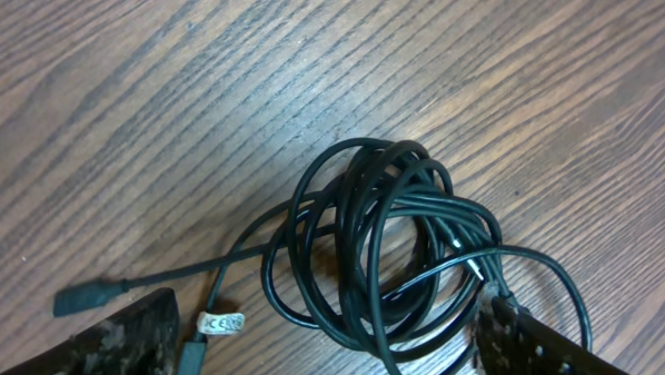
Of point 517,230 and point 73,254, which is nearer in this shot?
point 73,254

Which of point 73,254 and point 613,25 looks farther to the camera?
point 613,25

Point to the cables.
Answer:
(388,249)

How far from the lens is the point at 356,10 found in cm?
18.4

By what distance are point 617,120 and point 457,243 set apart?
12.4cm

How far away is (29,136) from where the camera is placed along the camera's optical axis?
0.550ft

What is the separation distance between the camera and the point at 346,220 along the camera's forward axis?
148 mm

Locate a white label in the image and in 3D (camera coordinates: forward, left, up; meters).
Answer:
[224,323], at (0.174, 0.052, -0.065)

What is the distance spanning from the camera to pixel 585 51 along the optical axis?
0.199 m

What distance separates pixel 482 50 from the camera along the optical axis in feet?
0.629

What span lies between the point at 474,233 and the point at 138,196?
161 mm

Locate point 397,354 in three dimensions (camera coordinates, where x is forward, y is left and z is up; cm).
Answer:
(16.7, -3.0, -7.7)

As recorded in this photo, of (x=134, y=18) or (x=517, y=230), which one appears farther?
(x=517, y=230)

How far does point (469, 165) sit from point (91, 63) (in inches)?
7.67

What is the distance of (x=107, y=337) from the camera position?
0.067 meters

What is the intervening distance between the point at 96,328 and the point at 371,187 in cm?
10.2

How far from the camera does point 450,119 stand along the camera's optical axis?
191 mm

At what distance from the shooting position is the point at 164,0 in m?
0.173

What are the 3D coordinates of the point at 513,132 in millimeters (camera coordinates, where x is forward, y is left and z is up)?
(195, -98, 30)
